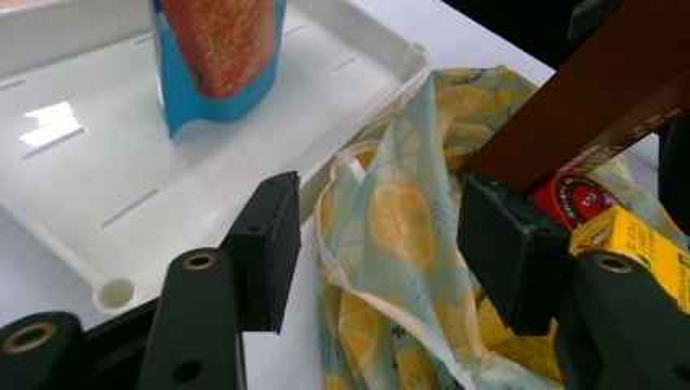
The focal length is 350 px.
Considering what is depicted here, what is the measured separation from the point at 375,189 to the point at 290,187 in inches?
3.54

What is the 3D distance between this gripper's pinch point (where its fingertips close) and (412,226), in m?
0.065

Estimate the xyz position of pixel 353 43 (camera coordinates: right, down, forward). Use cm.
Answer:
(1.1, -15.7, 36.3)

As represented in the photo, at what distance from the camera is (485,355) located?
0.143 m

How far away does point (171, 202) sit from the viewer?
21.0 cm

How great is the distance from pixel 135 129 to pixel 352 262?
17.1 cm

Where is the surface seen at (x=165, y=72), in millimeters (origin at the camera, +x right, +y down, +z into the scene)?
(-102, -71, 202)

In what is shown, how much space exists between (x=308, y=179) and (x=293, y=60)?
16.7 centimetres

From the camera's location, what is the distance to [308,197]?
0.742 feet

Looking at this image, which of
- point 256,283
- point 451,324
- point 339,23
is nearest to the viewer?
point 256,283

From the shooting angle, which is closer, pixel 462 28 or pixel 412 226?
pixel 412 226

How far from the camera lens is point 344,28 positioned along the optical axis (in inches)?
14.15

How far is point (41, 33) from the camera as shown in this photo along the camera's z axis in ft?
0.742

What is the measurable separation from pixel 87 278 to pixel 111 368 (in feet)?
0.343

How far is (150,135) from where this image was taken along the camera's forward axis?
23.2 centimetres

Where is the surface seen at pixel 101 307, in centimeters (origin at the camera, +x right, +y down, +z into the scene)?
(-9.5, 4.5, 13.8)

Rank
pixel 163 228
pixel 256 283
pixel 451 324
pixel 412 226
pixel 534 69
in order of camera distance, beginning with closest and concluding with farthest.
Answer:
pixel 256 283 → pixel 451 324 → pixel 412 226 → pixel 163 228 → pixel 534 69

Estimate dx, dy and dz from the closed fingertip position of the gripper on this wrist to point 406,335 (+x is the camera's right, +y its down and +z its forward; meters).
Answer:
(0.016, 0.053, 0.036)

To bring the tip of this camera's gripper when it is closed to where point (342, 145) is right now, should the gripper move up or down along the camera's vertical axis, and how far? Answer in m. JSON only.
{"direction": "up", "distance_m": 0.038}

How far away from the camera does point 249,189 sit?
233mm

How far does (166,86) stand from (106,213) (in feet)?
0.265

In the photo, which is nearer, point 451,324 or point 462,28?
point 451,324

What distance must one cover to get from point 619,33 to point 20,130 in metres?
0.333

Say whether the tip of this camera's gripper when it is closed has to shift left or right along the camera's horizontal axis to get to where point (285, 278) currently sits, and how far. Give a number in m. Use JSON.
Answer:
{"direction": "left", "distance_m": 0.025}

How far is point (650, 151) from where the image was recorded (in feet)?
1.433

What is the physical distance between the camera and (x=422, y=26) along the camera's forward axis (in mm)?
444
